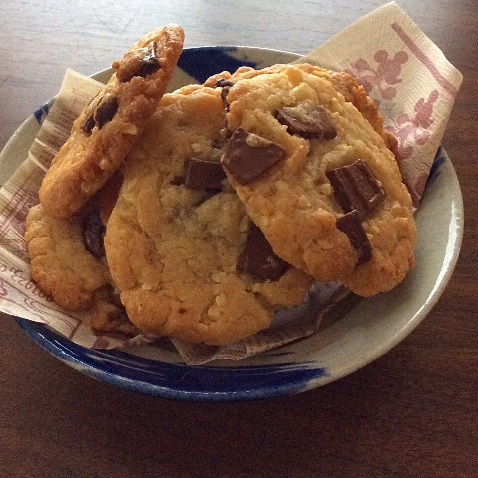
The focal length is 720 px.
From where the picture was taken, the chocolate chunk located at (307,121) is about 23.6 centimetres away.
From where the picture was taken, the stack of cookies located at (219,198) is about 23.8 centimetres away.
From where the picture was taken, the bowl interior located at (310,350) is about 23.8 centimetres away.
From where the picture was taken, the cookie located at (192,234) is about 23.9 centimetres away.
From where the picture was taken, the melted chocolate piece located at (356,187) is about 23.4 centimetres away.
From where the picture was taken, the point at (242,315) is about 23.2 centimetres away.
